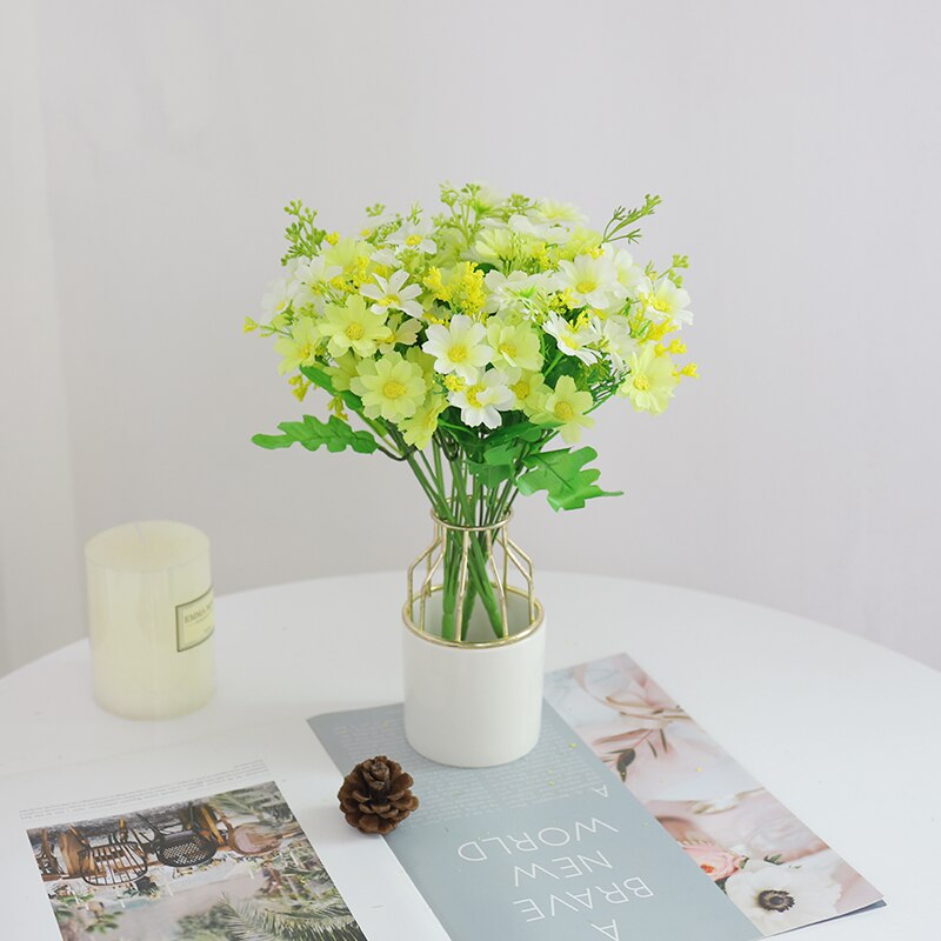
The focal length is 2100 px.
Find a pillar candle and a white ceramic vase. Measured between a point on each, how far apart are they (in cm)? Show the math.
Pillar candle: pixel (151, 620), depth ~ 118.2 cm
White ceramic vase: pixel (474, 687), depth ~ 114.1 cm
Offset in the image plane ~ 18.5 cm
Depth offset = 118.2 - 114.1 = 4.1 cm
Total distance = sqrt(offset in the image plane**2 + depth offset**2) = sqrt(18.5**2 + 4.1**2) = 18.9 cm
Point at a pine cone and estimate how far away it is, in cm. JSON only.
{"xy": [376, 795], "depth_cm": 109.2}
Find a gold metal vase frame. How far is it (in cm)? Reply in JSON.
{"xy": [494, 564], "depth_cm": 114.2}
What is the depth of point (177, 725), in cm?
119.9
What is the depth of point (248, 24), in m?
1.510
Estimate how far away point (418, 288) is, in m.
1.066
